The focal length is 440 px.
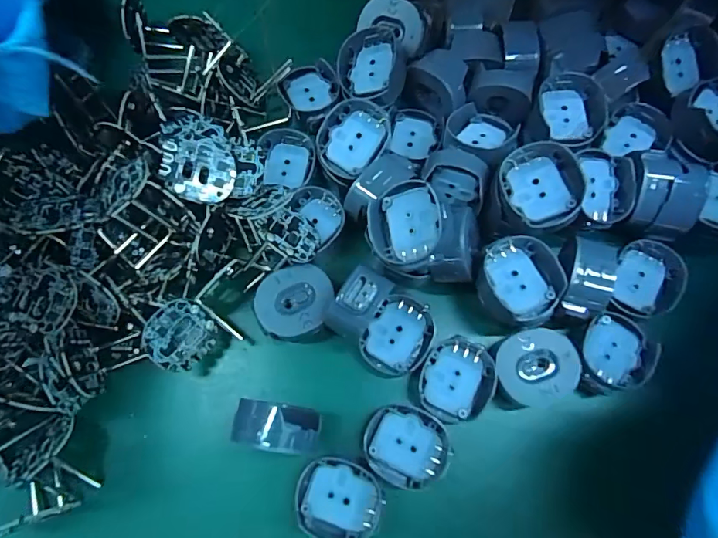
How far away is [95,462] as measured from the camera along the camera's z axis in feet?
0.505

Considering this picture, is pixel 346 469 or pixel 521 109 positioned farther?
pixel 521 109

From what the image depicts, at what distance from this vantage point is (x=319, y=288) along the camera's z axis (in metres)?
0.157

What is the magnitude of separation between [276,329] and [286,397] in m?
0.035

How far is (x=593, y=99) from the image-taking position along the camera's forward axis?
0.171 m

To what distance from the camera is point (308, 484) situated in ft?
0.476

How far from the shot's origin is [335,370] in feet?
0.549

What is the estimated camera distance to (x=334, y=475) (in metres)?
0.145

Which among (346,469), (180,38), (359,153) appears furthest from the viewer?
(180,38)

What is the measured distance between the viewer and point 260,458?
0.538ft

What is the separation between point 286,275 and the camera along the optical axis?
15.8 centimetres

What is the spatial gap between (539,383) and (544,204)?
60mm

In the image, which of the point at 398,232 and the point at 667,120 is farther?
the point at 667,120

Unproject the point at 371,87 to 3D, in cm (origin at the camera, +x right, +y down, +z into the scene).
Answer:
(0.5, -7.2, 17.9)

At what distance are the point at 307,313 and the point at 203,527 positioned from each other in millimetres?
85

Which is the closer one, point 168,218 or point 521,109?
point 168,218

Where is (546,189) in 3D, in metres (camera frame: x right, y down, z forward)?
(0.063, -0.027, 0.150)

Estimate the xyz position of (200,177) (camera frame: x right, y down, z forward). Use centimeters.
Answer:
(-5.4, -3.1, 15.2)

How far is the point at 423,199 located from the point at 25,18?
0.433ft

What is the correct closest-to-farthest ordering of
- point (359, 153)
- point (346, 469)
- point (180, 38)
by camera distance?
point (346, 469)
point (359, 153)
point (180, 38)

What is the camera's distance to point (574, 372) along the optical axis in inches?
5.89

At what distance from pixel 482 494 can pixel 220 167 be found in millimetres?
164
